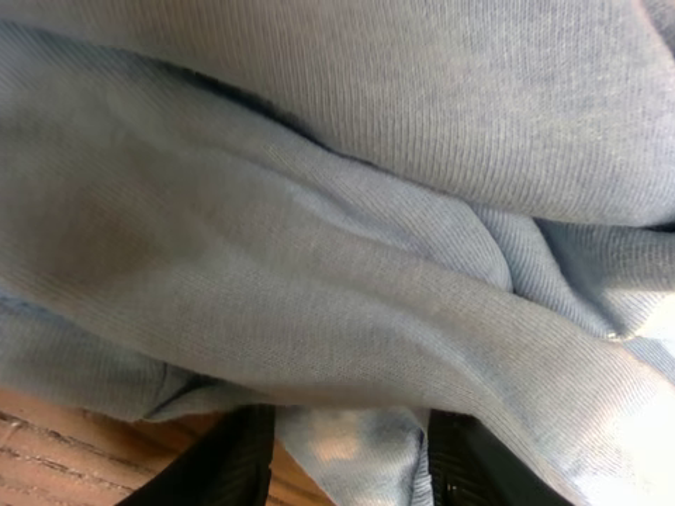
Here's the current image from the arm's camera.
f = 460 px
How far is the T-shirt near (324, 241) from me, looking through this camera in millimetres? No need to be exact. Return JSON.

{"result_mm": 89}

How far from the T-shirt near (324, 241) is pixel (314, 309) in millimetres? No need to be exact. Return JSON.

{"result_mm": 14}

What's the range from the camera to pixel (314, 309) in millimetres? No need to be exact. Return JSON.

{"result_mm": 90}

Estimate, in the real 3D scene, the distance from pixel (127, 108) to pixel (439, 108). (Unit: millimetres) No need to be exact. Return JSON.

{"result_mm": 52}

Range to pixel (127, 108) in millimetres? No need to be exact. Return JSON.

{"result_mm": 78}

